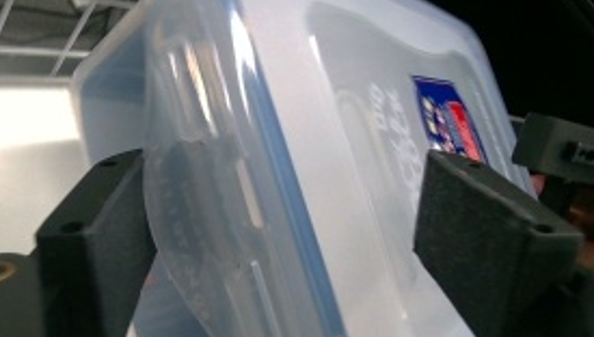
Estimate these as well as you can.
pixel (x=545, y=221) camera range ... 8.4 centimeters.
range pixel (x=31, y=329) to pixel (x=314, y=301) ... 6.8 centimeters.
pixel (x=314, y=301) range from camera ... 11.3 centimeters.
pixel (x=31, y=329) compared to pixel (x=316, y=325), nearer ... Pixel (x=31, y=329).
farthest of pixel (x=288, y=284) and pixel (x=55, y=262) ... Pixel (x=288, y=284).
